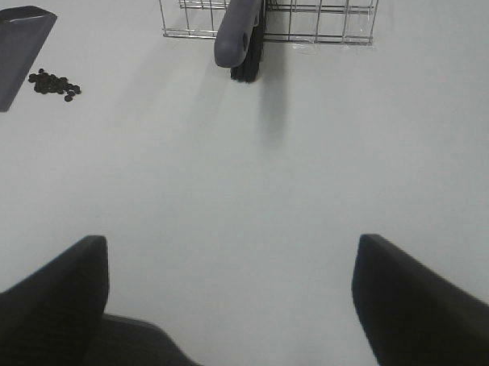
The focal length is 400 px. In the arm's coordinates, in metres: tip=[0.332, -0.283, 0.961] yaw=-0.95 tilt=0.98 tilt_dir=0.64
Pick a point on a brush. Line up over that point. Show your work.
Brush: pixel (241, 23)
Where the gripper would land: below the picture
Error right in the picture ≈ 0.013 m
Error up in the picture ≈ 0.265 m
Picture right, in the arm's axes = (cos(yaw), sin(yaw)) = (cos(-0.95), sin(-0.95)) = (0.582, -0.813)
Picture up, in the arm's axes = (-sin(yaw), cos(yaw)) = (0.813, 0.582)
Move = error right × picture right + error up × picture up = 0.013 × (0.582, -0.813) + 0.265 × (0.813, 0.582) = (0.223, 0.144) m
Goal = tip + move = (0.332, -0.283) + (0.223, 0.144) = (0.555, -0.139) m
Distance to move = √(0.223² + 0.144²) = 0.265 m
Lined up already (within 0.02 m)? 0.265 ≥ 0.02, so no
